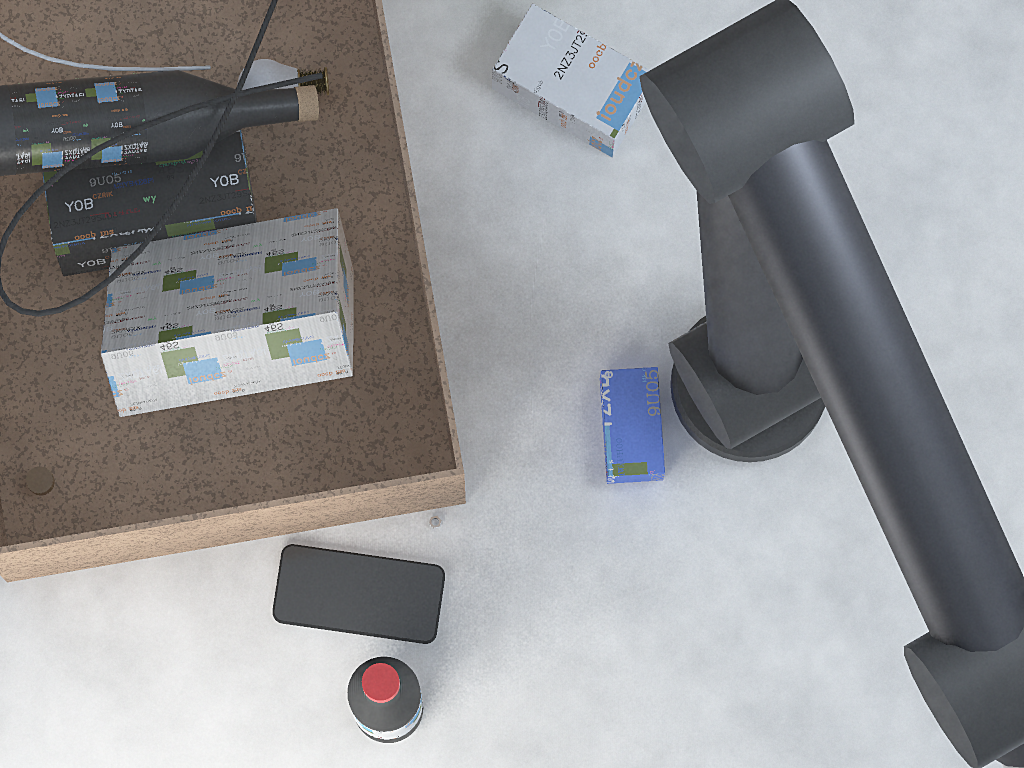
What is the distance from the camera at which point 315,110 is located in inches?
129.63

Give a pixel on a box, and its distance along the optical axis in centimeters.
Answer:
(229, 313), 318.3 centimeters

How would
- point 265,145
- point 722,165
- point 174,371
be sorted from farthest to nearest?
point 265,145 > point 174,371 > point 722,165

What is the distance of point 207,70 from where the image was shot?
3.395 metres

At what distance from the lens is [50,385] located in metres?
3.346

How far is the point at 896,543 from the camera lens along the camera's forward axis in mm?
2759

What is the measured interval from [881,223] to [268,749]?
70.3cm

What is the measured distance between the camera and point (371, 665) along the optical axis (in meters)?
3.076

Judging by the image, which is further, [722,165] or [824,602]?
[824,602]

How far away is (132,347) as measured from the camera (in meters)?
3.167

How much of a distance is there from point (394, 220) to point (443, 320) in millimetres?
98

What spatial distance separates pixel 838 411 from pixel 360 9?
0.847 m

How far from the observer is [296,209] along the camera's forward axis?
3374 mm

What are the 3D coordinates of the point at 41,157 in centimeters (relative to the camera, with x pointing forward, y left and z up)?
(323.1, 39.4, 19.0)

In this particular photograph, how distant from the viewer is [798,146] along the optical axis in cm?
265.8

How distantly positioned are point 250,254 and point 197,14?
26.9 centimetres

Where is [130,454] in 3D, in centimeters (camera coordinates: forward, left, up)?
(333.6, 33.0, -6.1)

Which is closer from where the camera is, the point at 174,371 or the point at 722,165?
the point at 722,165
